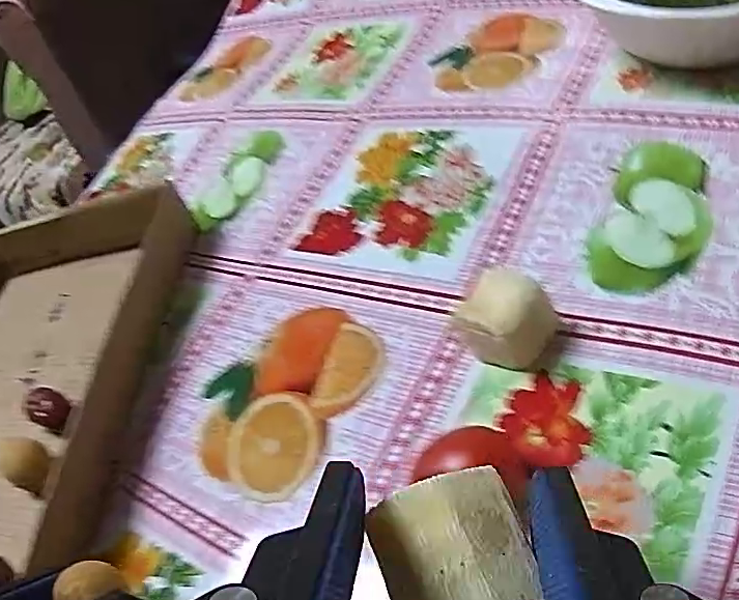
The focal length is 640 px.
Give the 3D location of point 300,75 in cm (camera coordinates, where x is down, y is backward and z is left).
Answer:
(-16.3, -44.4, 5.3)

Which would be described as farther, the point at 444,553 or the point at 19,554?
the point at 19,554

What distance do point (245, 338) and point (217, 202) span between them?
12.3cm

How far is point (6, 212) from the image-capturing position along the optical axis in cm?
187.4

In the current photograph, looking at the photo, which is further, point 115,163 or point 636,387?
point 115,163

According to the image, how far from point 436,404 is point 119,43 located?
4.596 ft

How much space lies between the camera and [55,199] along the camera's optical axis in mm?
1673

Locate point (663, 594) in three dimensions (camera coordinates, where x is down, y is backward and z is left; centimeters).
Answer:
(4.1, -7.4, -4.0)

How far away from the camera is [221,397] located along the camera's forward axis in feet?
0.90

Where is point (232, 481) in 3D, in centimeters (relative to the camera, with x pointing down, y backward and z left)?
(7.1, -24.2, 5.5)

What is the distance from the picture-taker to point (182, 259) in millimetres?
345

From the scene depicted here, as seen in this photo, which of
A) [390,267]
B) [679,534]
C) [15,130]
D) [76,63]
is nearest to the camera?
[679,534]

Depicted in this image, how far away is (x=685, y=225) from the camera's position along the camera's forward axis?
230mm

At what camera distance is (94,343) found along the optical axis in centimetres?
33.2

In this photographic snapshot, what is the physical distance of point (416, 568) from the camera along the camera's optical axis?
11.2 cm

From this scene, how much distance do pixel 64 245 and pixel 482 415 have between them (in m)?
0.31

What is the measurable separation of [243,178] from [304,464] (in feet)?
0.69

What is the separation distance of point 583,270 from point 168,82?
1.43m

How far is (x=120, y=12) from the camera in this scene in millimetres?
1292

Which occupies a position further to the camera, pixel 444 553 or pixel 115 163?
pixel 115 163

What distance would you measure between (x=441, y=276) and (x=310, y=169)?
0.13m

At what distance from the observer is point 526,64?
1.132 feet

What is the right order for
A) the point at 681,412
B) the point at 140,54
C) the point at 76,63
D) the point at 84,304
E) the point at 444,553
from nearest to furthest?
1. the point at 444,553
2. the point at 681,412
3. the point at 84,304
4. the point at 76,63
5. the point at 140,54
